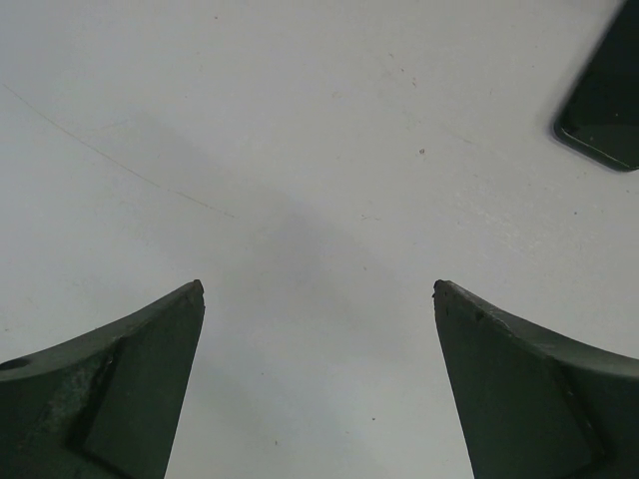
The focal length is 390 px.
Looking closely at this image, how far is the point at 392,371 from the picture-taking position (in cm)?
29.6

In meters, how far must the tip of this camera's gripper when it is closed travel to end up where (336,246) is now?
0.162

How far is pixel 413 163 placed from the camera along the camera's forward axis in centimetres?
31.0

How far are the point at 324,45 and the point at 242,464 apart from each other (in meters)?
0.346

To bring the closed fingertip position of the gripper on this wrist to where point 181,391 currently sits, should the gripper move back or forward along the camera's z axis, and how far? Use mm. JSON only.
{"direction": "back", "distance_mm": 22}

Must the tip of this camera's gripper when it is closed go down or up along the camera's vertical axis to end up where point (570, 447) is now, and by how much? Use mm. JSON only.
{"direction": "down", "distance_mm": 18}

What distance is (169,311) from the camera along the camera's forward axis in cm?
11.6

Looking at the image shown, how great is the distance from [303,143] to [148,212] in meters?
0.143

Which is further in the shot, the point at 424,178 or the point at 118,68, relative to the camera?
the point at 118,68

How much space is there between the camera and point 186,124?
333mm

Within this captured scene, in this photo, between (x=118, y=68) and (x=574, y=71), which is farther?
(x=118, y=68)

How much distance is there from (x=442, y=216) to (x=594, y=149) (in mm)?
122

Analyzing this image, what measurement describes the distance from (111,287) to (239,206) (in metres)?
0.128

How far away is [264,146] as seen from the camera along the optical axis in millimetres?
324

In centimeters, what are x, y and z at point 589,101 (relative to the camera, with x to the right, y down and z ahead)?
(20.4, -10.8, 29.5)

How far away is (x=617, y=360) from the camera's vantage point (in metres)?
0.076

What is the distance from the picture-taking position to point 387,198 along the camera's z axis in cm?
31.0

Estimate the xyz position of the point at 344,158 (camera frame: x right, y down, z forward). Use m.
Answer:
(0.018, -0.068, 0.316)

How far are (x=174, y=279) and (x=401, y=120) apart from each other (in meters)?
0.227

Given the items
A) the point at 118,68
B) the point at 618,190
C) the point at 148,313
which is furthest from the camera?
the point at 118,68

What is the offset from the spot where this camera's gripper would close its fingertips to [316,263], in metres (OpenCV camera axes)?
(-0.004, -0.001, 0.161)

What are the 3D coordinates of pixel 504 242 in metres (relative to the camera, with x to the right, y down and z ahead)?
(0.139, 0.000, 0.298)

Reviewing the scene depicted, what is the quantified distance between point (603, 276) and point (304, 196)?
0.235 meters

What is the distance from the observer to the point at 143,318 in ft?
0.356

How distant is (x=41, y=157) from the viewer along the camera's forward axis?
1.126ft

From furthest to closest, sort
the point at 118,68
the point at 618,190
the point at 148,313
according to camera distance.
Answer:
1. the point at 118,68
2. the point at 618,190
3. the point at 148,313

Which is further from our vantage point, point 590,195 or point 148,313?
point 590,195
